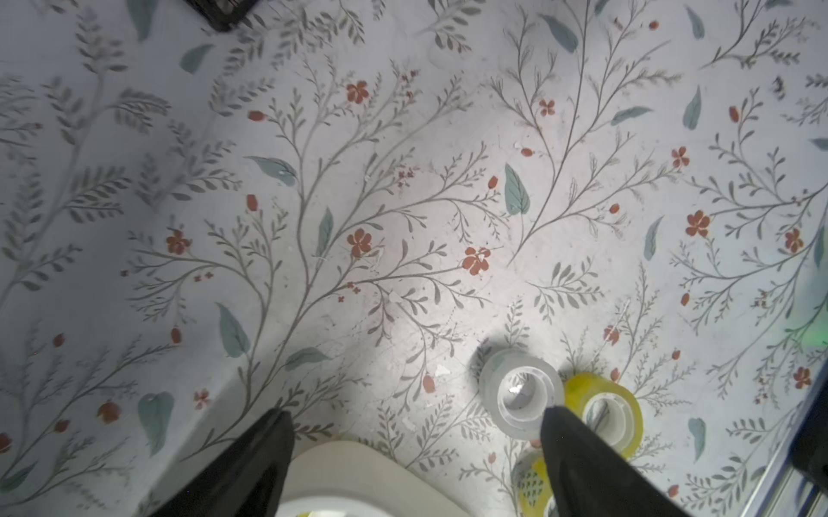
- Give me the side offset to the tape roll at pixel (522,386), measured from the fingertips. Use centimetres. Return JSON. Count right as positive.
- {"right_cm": 7.0}
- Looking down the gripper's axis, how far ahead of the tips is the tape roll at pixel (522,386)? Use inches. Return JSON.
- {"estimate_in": 2.8}
